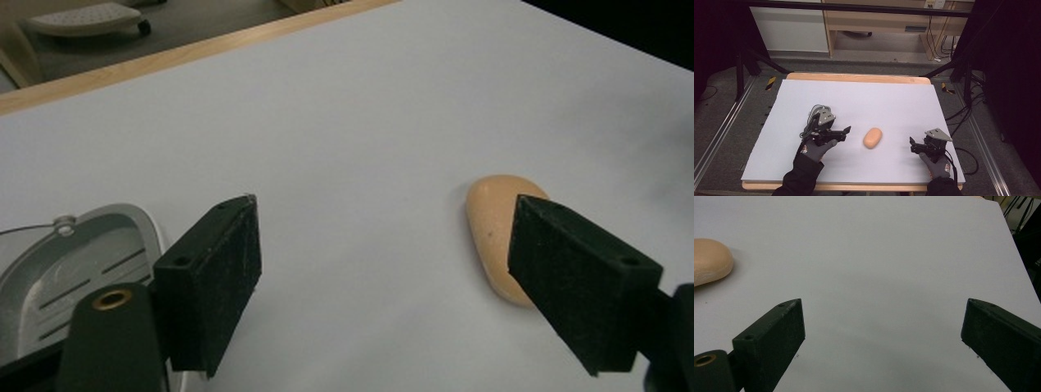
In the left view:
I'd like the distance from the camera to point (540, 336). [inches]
7.5
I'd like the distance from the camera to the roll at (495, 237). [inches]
8.0
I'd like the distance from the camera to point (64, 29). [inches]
56.1
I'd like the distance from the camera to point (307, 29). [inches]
16.0
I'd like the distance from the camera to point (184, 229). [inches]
9.0
